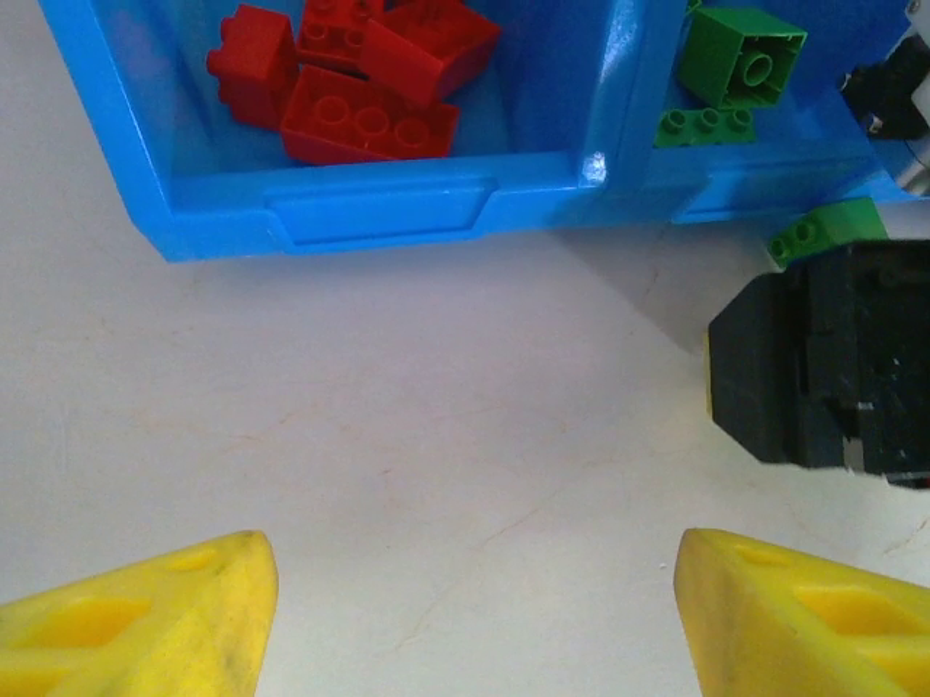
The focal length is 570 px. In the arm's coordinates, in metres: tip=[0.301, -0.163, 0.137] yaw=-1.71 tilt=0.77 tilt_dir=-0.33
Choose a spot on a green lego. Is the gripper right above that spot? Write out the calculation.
Green lego: pixel (741, 51)
Going straight down, the gripper lands at: (414, 542)
Offset right in the image ≈ 0.134 m
Offset up in the image ≈ 0.202 m
Image right, in the arm's axes = (cos(yaw), sin(yaw)) = (cos(-1.71), sin(-1.71)) = (-0.139, -0.990)
Image up, in the arm's axes = (-sin(yaw), cos(yaw)) = (0.990, -0.139)
Move = offset right × image right + offset up × image up = 0.134 × (-0.139, -0.990) + 0.202 × (0.990, -0.139) = (0.181, -0.161) m
Goal = tip + move = (0.301, -0.163) + (0.181, -0.161) = (0.482, -0.324) m
Length of the move = √(0.181² + (-0.161)²) = 0.242 m
Lined up (within 0.02 m)? 0.242 ≥ 0.02, so no
